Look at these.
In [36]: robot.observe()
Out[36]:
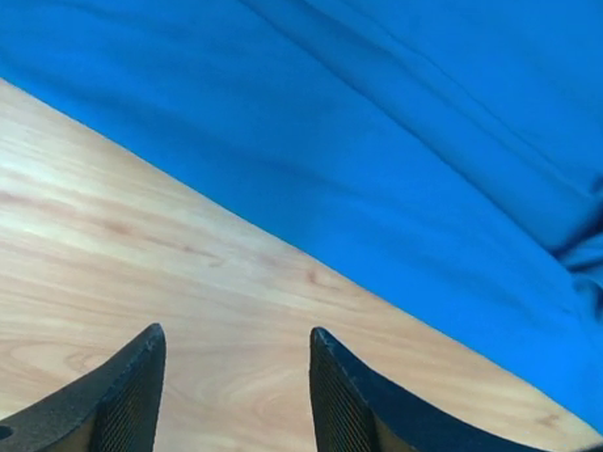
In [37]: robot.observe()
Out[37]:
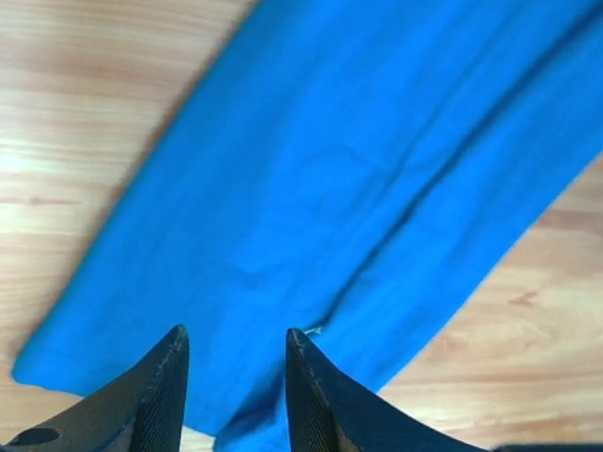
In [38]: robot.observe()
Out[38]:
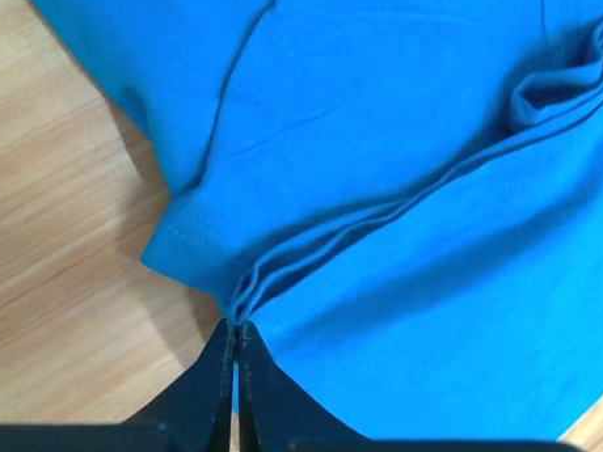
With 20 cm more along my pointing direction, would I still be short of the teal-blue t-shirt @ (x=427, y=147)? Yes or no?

No

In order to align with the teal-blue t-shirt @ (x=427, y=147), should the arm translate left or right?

Right

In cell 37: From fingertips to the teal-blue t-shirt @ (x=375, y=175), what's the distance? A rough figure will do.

About 16 cm

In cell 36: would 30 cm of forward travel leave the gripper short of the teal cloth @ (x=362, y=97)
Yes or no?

No

